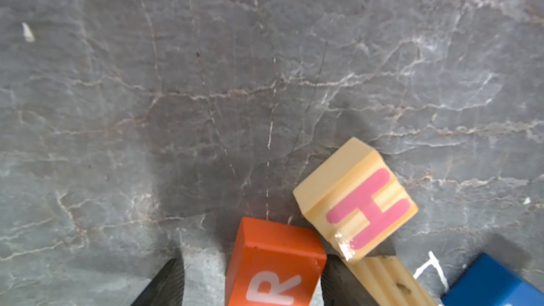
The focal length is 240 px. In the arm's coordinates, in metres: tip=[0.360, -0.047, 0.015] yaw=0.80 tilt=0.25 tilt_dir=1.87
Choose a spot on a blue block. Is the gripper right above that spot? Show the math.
Blue block: at (497, 302)
Where the gripper would land: (253, 272)
Error right in the image ≈ 0.100 m
Error up in the image ≈ -0.016 m
Image right, in the arm's axes = (cos(yaw), sin(yaw)) = (cos(0.80), sin(0.80)) = (0.697, 0.717)
Image up, in the arm's axes = (-sin(yaw), cos(yaw)) = (-0.717, 0.697)
Move = error right * image right + error up * image up = 0.100 * (0.697, 0.717) + (-0.016) * (-0.717, 0.697) = (0.081, 0.061) m
Goal = tip + move = (0.360, -0.047) + (0.081, 0.061) = (0.441, 0.014) m
Distance to move = sqrt(0.081^2 + 0.061^2) = 0.101 m
Lined up (within 0.02 m)? 0.101 >= 0.02, so no
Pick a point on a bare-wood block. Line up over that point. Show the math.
Bare-wood block: at (401, 300)
Where the gripper would land: (253, 272)
Error right in the image ≈ 0.051 m
Error up in the image ≈ -0.002 m
Image right, in the arm's axes = (cos(yaw), sin(yaw)) = (cos(0.80), sin(0.80)) = (0.697, 0.717)
Image up, in the arm's axes = (-sin(yaw), cos(yaw)) = (-0.717, 0.697)
Move = error right * image right + error up * image up = 0.051 * (0.697, 0.717) + (-0.002) * (-0.717, 0.697) = (0.037, 0.035) m
Goal = tip + move = (0.360, -0.047) + (0.037, 0.035) = (0.397, -0.012) m
Distance to move = sqrt(0.037^2 + 0.035^2) = 0.051 m
Lined up to begin with (within 0.02 m)? 0.051 >= 0.02, so no
